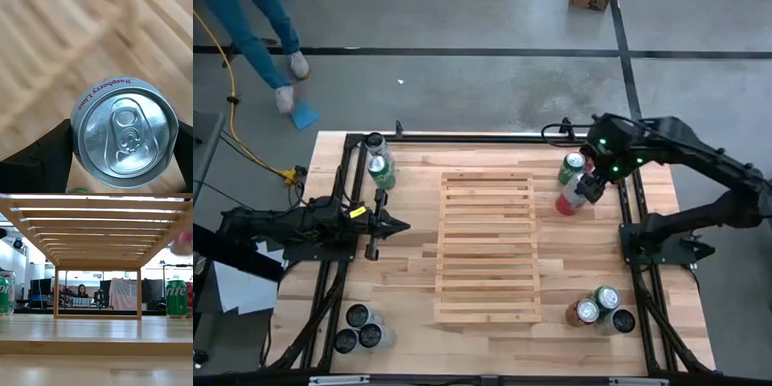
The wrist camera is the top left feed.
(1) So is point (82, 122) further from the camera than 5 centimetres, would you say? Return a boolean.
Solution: true
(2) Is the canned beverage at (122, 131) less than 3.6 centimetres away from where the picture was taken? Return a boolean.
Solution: false
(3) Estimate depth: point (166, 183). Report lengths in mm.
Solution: 355 millimetres
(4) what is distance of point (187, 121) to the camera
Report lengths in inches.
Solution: 13.4 inches
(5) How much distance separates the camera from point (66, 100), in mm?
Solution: 421 millimetres
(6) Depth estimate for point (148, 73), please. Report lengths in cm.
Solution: 36.4 centimetres
